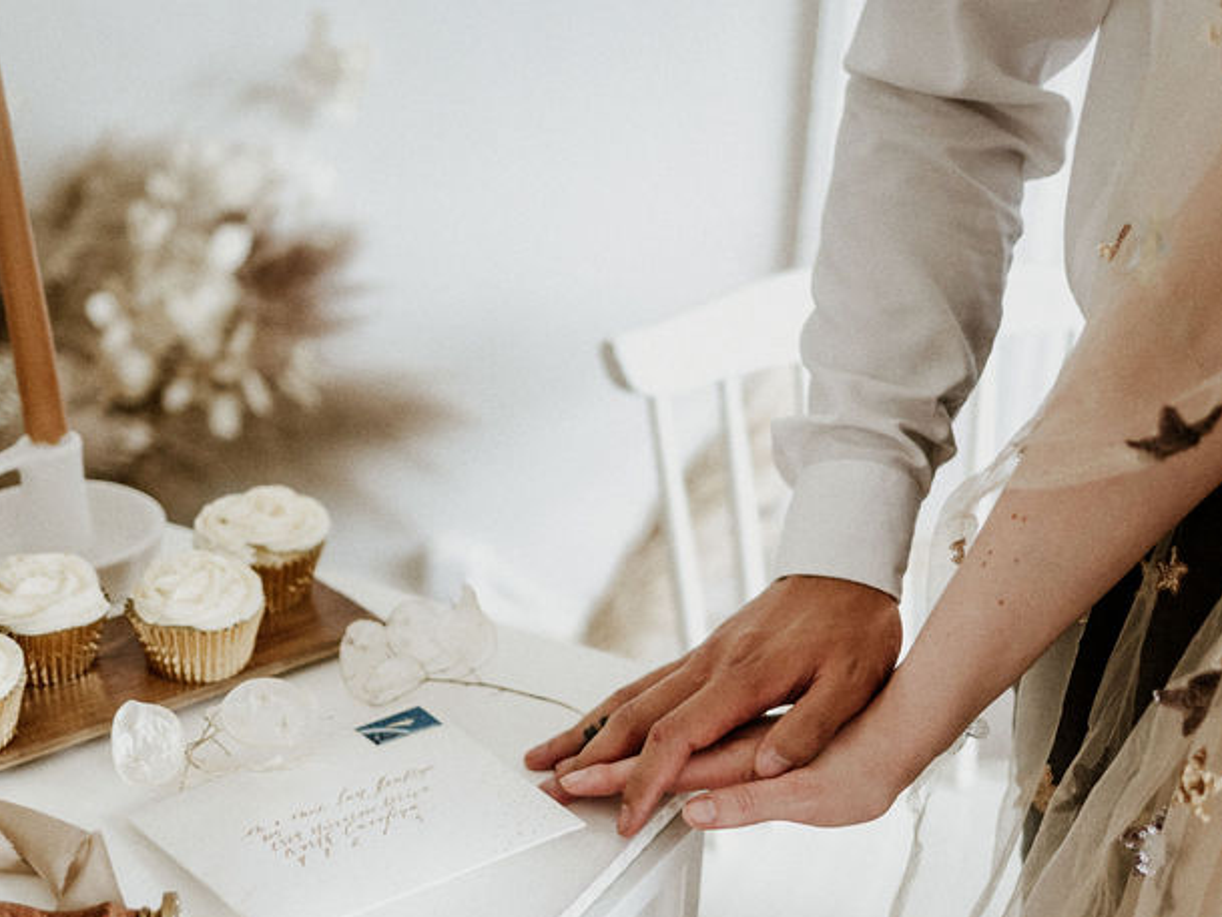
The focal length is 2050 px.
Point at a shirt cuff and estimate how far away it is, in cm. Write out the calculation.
Position in the image: (851, 524)
Edge pixels: (777, 542), (915, 510)
Apparent size = sqrt((915 - 777)^2 + (542 - 510)^2) = 142 px
Actual size ≈ 6.4 cm
Depth = focal length * actual size / apparent size = 2050 * 6.4 / 142 = 92.4 cm
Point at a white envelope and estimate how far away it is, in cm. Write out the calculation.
Position in the image: (356, 825)
Edge pixels: (163, 849), (564, 807)
Apparent size = sqrt((564 - 163)^2 + (849 - 807)^2) = 403 px
Actual size ≈ 16.7 cm
Depth = focal length * actual size / apparent size = 2050 * 16.7 / 403 = 85.0 cm
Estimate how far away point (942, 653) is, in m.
0.798
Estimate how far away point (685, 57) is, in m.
1.260
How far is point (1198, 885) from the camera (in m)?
0.694
